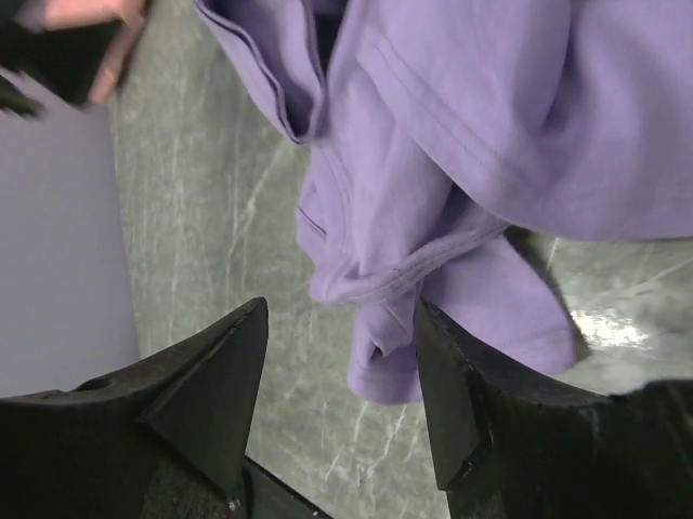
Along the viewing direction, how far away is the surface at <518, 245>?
20.6 cm
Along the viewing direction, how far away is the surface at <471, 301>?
22.6 cm
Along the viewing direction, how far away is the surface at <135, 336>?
72.9 cm
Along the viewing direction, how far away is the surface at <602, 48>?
16.9 cm
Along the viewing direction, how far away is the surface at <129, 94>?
56.3 cm
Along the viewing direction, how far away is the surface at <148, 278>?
60.2 cm
